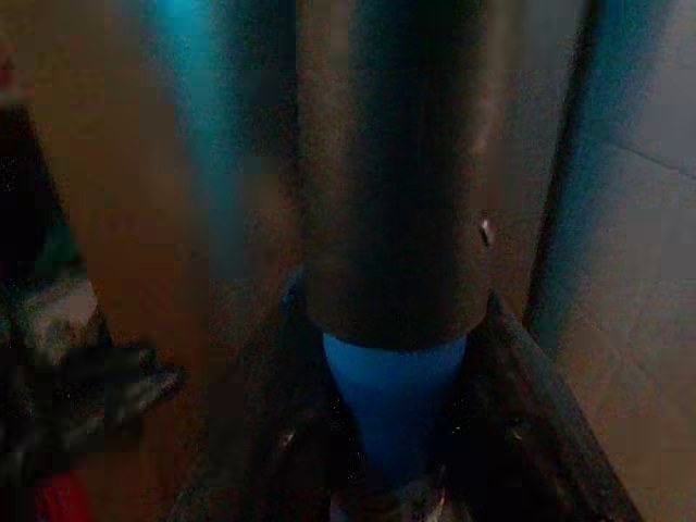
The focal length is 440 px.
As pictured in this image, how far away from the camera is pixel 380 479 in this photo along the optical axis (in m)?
0.069

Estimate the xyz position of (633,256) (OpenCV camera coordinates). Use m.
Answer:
(0.319, -0.002, 0.496)

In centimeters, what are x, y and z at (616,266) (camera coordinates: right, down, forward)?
(31.8, 1.1, 52.7)

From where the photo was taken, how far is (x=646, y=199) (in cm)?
47.0

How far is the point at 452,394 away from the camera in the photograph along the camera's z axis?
65 mm

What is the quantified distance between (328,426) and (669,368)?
52.7 centimetres

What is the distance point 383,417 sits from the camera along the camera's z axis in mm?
63

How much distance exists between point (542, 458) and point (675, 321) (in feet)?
1.615

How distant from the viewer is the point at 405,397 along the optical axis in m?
0.061

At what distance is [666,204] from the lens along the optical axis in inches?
17.53

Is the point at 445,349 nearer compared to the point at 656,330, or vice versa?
the point at 445,349

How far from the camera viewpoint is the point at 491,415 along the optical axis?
0.059 meters

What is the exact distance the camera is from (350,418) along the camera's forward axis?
0.210ft

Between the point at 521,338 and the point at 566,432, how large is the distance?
0.046 feet

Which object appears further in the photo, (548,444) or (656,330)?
(656,330)

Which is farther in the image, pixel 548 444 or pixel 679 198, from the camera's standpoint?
pixel 679 198

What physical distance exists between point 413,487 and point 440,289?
35 millimetres

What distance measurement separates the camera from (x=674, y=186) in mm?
433

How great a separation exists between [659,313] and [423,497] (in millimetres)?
503

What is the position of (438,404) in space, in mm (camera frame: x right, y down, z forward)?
(13, 21, 64)
